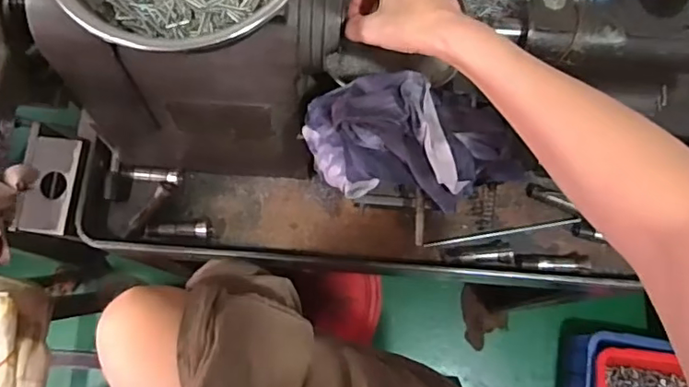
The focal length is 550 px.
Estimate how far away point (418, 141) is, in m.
0.42
